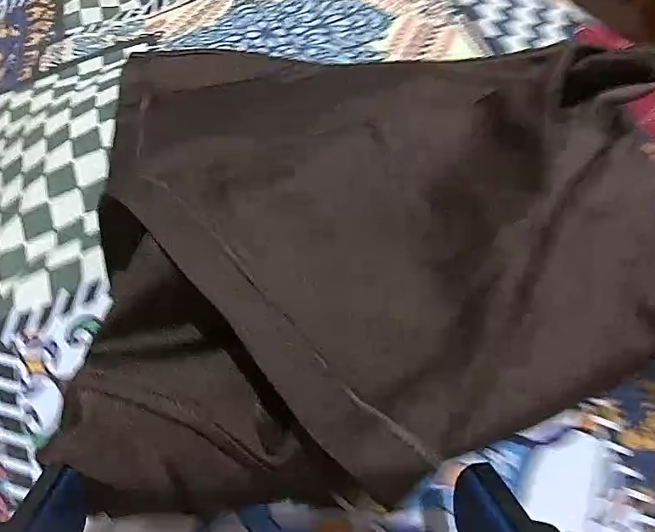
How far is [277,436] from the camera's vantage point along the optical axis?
12.5 cm

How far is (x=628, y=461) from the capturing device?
155 millimetres

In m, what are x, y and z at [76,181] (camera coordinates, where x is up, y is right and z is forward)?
(0.039, -0.107, 0.206)

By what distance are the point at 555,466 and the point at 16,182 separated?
9.96 inches

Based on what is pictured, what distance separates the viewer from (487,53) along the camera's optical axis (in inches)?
10.52

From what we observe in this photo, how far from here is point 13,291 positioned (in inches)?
7.02

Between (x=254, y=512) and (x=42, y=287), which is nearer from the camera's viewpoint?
(x=254, y=512)

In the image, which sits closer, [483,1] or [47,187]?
[47,187]

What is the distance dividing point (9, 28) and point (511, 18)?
1.170ft

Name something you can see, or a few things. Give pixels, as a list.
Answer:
- dark brown garment (353, 260)

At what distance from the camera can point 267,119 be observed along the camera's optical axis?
197mm

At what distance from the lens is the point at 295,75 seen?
224 millimetres

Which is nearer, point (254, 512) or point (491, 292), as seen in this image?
point (254, 512)

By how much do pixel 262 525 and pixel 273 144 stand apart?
0.417ft

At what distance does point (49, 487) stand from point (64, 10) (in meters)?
0.363

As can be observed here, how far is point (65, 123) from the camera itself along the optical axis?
226 mm

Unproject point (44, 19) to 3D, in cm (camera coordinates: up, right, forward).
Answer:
(19.4, -20.3, 32.1)

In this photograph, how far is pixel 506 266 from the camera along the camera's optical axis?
0.565 ft
